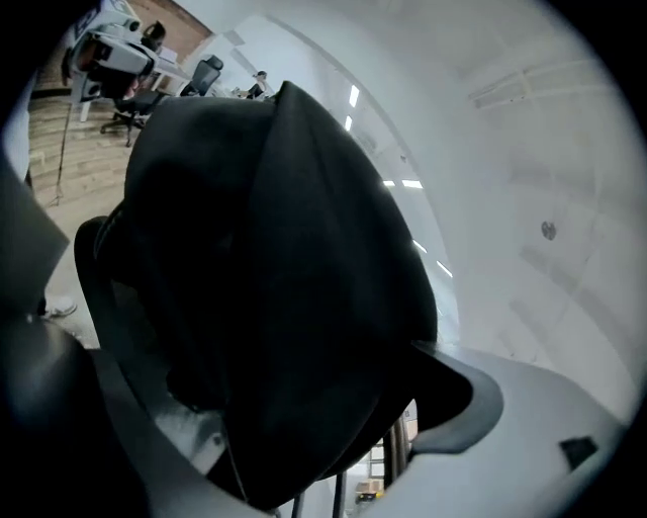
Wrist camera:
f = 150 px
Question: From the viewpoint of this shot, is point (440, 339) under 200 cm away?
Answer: No

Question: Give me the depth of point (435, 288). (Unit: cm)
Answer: That's 459.2 cm.

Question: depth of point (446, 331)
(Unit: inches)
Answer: 140.5 in.

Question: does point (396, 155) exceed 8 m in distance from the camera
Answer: No

